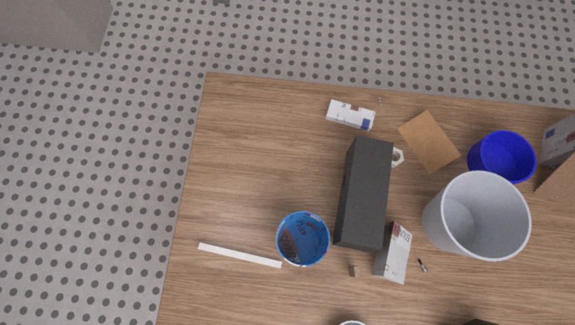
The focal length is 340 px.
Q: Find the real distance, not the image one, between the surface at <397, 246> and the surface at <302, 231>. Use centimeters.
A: ~19.1 cm
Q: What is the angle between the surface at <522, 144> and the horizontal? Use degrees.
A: ~88 degrees
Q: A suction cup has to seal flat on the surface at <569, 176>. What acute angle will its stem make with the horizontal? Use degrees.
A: ~33 degrees
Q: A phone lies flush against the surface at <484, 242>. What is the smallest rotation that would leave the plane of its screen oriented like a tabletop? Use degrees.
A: ~81 degrees
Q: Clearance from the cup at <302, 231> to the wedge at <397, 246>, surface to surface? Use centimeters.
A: ~11.3 cm
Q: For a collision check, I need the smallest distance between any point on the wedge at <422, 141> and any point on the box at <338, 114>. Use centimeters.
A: ~6.1 cm
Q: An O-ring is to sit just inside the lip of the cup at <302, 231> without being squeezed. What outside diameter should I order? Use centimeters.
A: ~9.4 cm
